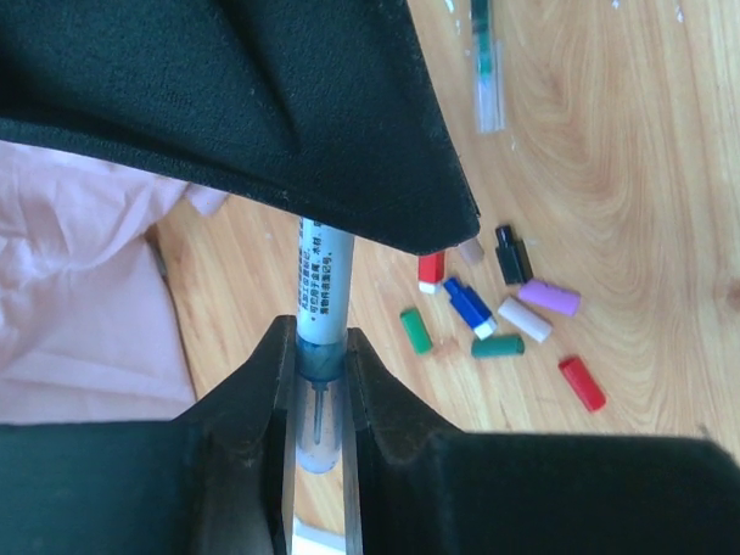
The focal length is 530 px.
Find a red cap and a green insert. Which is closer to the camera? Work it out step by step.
Red cap: at (573, 369), depth ≈ 29.3 cm
Green insert: at (411, 323), depth ≈ 35.4 cm
Compare the depths: 29.3 < 35.4
Closer to the camera: red cap
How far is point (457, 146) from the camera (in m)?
0.296
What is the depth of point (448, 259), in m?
0.327
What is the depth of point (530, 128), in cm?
26.8
